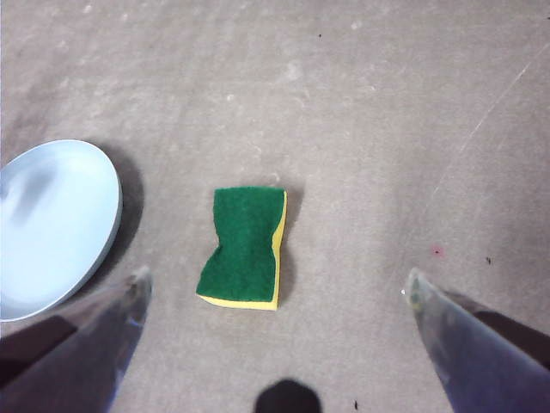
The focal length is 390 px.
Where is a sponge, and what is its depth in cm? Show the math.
Position in the image: (239, 275)
Edges: (235, 307), (247, 186)
Apparent span = sqrt((247 - 235)^2 + (307 - 186)^2) = 122 px
True span ≈ 10.3 cm
Distance = focal length * true span / apparent span = 390 * 10.3 / 122 = 32.9 cm
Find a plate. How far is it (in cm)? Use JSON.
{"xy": [60, 188], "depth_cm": 43.3}
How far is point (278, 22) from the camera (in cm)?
46.5
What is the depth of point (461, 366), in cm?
10.3
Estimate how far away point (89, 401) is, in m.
0.096
